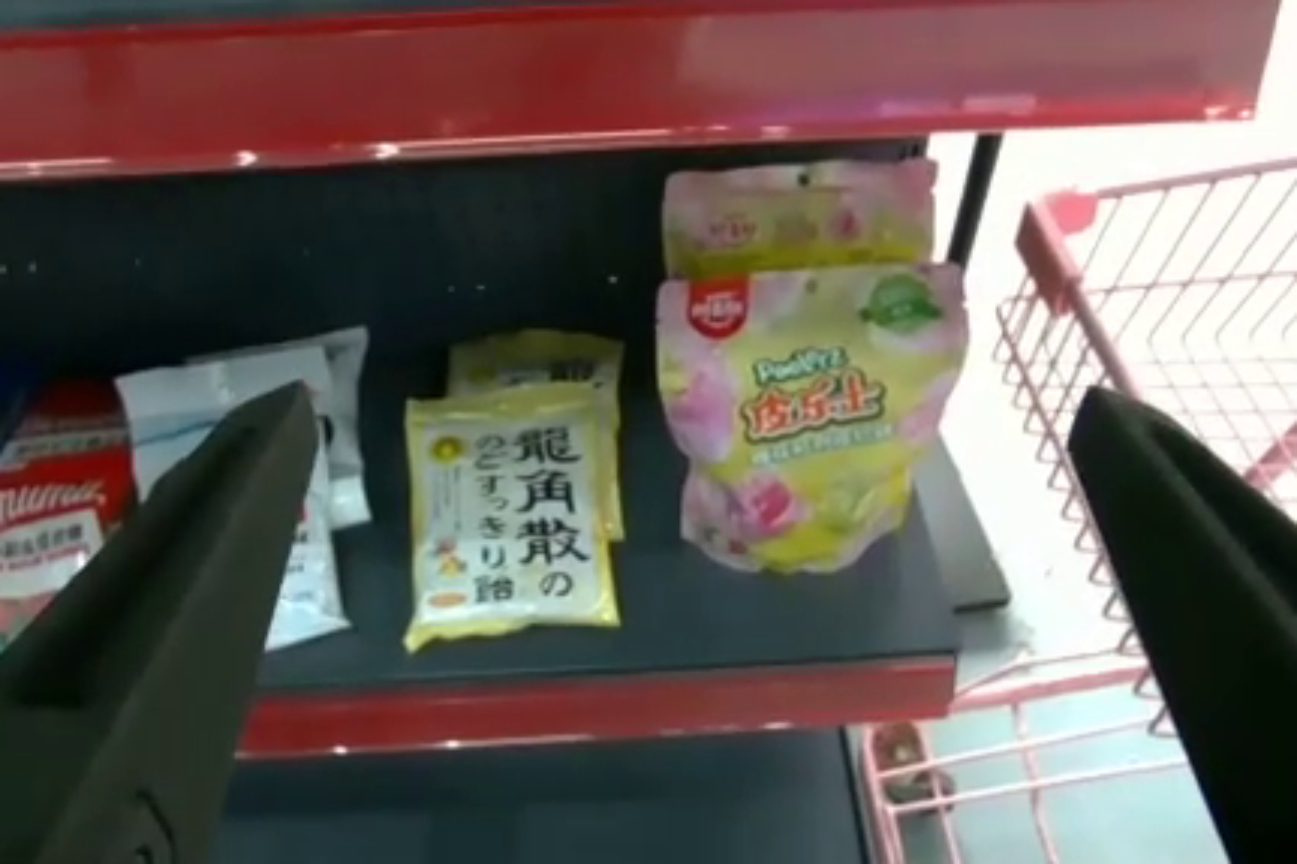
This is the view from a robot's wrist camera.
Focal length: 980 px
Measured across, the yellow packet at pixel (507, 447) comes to 121 mm.
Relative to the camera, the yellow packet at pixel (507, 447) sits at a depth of 673 mm.
